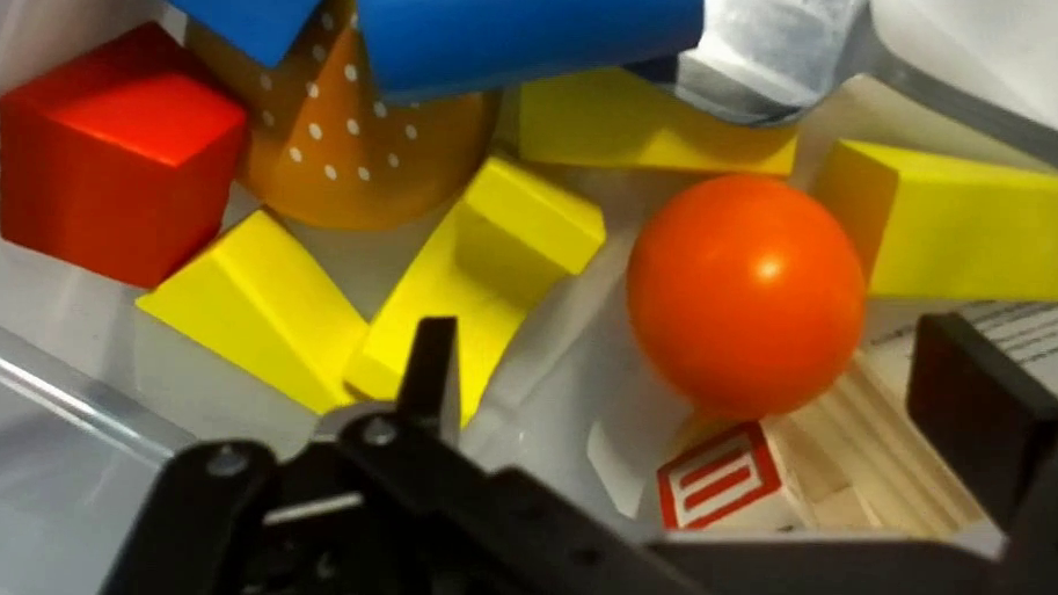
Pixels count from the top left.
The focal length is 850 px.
Q: How wide should I open the fingers to get around the orange ball?
Options: 30 mm | 48 mm
A: 48 mm
Q: depth of the orange ball
Options: 343 mm | 161 mm | 731 mm
A: 161 mm
